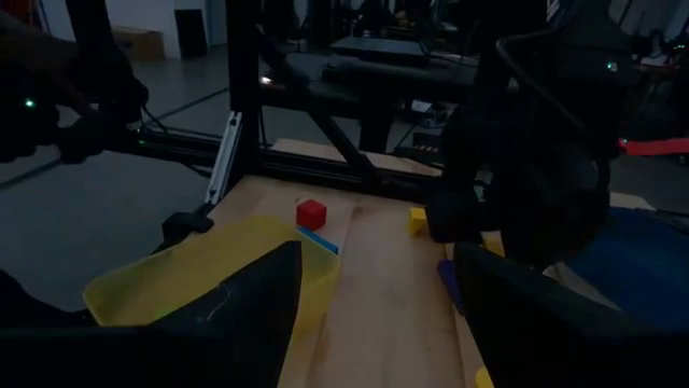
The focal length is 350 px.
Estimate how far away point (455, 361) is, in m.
0.327
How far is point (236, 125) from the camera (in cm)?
54.9
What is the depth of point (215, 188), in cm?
52.1
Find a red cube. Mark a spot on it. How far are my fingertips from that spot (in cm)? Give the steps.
Where the fingertips would meet: pixel (381, 255), depth ≈ 10.9 cm
Red cube: pixel (312, 211), depth ≈ 47.4 cm
Ahead = object depth − fingertip depth = 47.4 − 10.9 = 36.5 cm
Right of the fingertips ≈ -5.8 cm
Down from the fingertips ≈ 0.3 cm
Straight-line distance = √(ahead² + right² + down²) = √(36.5² + (-5.8)² + 0.3²) = 37.0 cm
